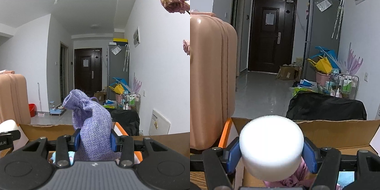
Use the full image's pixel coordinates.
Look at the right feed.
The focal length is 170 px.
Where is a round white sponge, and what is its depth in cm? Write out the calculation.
Position in the image: (271, 147)
Endpoints: (240, 148), (302, 148)
Size in the image = 302 - 240 = 62 px
Physical size: about 4.9 cm
Depth = focal length * physical size / size in the image = 170 * 4.9 / 62 = 13.4 cm
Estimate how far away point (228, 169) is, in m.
0.100
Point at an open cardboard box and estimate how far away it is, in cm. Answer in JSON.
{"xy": [336, 131], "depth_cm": 31.4}
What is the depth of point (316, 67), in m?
2.481
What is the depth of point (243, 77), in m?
3.949
